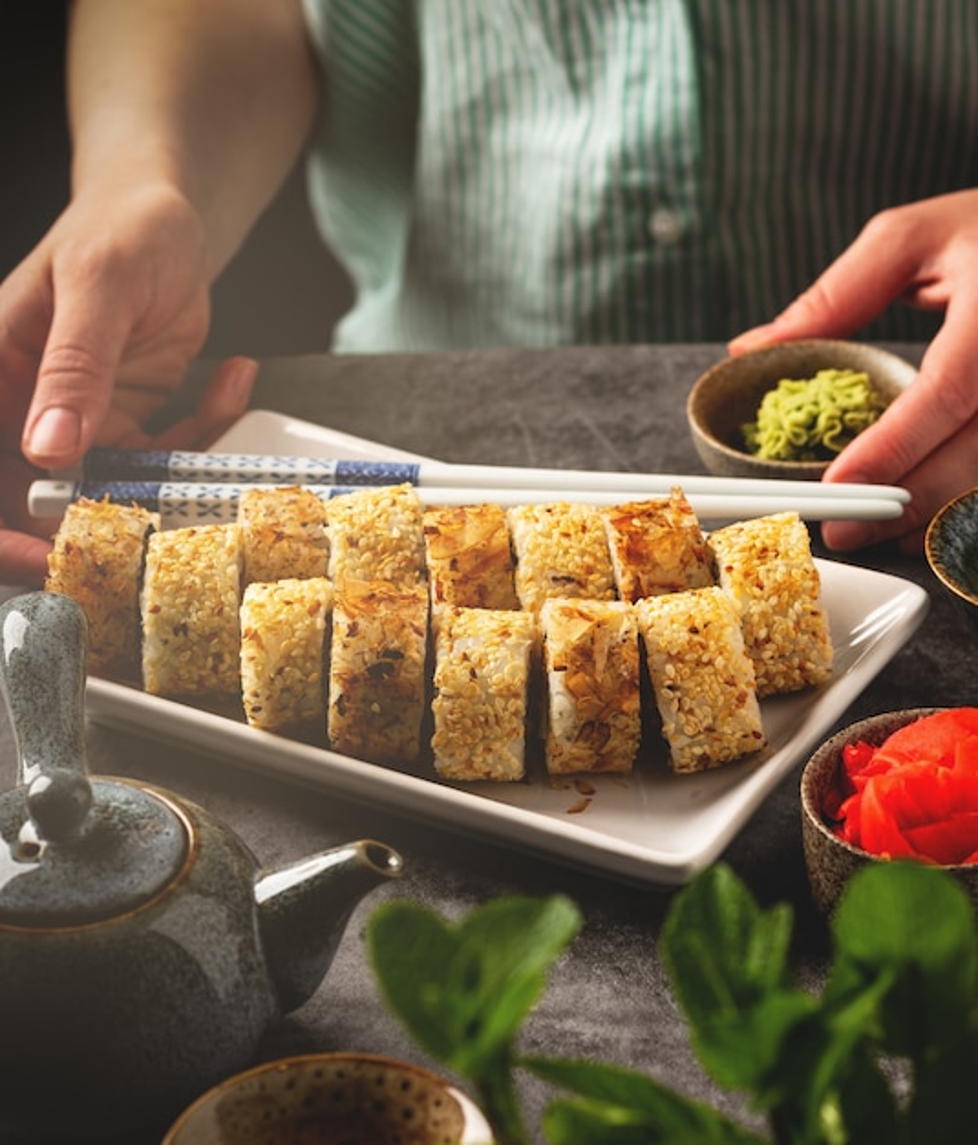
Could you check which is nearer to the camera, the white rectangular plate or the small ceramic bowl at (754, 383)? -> white rectangular plate
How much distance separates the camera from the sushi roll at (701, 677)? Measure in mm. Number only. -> 514
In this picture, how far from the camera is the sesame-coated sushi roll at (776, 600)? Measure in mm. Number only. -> 537
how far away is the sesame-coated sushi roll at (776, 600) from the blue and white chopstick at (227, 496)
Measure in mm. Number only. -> 159
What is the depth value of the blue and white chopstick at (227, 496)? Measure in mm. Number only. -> 609
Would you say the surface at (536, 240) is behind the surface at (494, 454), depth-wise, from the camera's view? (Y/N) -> Y
